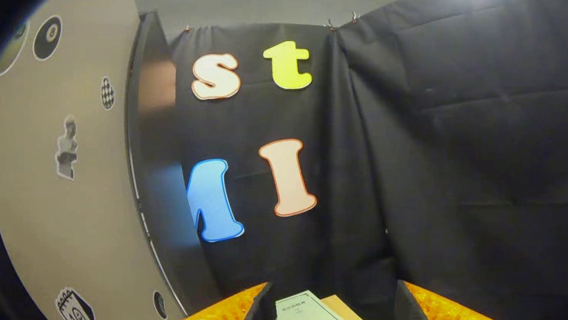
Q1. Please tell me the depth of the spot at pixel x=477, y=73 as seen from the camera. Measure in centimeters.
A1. Approx. 54.0 centimeters.

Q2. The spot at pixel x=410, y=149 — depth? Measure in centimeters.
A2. Approx. 74.8 centimeters.

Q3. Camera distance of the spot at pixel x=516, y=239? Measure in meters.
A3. Approx. 0.446 meters.

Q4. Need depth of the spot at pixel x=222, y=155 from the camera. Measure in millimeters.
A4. Approx. 817 millimeters.

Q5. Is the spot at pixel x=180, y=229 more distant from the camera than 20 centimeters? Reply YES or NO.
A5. YES.

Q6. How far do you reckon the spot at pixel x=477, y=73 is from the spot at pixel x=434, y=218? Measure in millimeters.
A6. Approx. 565 millimeters.

